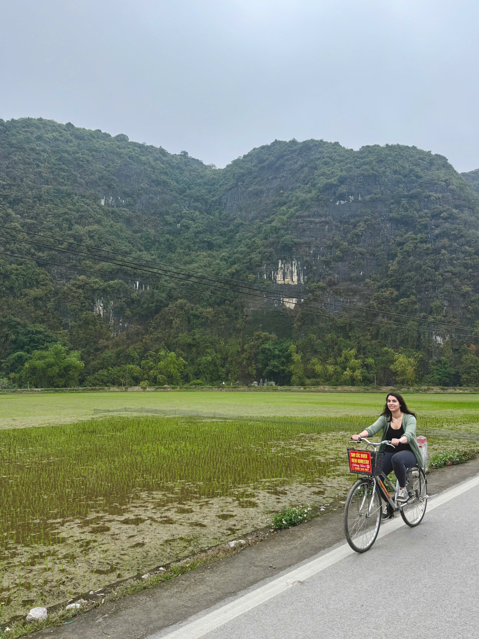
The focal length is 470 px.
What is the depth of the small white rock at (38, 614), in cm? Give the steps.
Endpoints: (26, 615), (47, 615)
Actual span ≈ 13.3 cm
Apparent span = 47 - 26 = 21 px
Distance = focal length · actual span / apparent span = 470 · 13.3 / 21 = 297.7 cm
